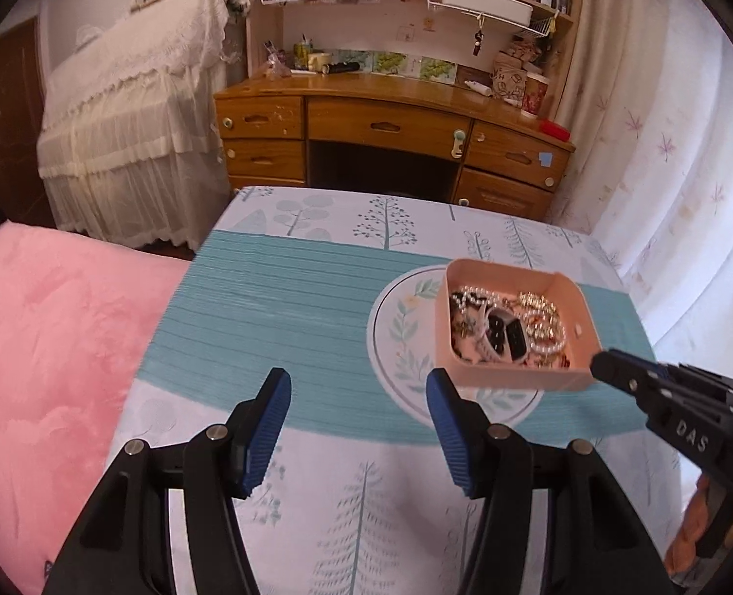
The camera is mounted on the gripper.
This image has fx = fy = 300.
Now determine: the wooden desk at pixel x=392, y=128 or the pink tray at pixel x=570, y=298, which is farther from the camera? The wooden desk.
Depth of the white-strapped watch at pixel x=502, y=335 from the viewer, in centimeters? Roughly 28.7 cm.
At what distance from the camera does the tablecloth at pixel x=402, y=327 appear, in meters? Roughly 0.302 m.
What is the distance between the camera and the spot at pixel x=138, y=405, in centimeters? Roughly 21.6 cm.
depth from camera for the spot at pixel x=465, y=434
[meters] Roughly 0.080 m.
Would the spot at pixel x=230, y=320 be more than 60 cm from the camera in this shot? No.
